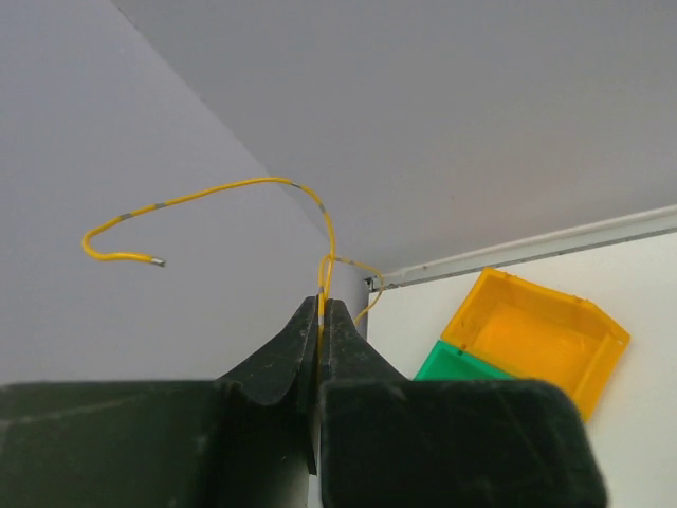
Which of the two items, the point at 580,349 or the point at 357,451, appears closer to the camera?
the point at 357,451

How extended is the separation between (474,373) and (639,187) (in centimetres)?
33.7

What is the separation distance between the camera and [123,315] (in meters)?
0.336

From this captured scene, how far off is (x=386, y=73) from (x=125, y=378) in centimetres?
38.7

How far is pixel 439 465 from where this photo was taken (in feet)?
0.097

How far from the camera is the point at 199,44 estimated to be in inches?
16.95

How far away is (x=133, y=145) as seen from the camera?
38.4 centimetres

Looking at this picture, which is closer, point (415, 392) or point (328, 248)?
point (415, 392)

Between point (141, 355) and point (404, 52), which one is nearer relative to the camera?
point (141, 355)

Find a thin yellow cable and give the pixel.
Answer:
(212,193)

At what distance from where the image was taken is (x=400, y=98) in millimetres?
469

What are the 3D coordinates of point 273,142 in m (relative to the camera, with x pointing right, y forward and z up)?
(-0.089, 0.537, 0.153)

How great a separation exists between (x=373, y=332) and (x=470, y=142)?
0.338 m

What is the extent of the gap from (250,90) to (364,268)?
1.251 feet

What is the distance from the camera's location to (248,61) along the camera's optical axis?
0.444 metres

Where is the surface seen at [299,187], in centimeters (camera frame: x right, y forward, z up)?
(-5.9, 59.1, 10.3)

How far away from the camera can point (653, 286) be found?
52.8 centimetres

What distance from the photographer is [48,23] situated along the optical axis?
13.33 inches
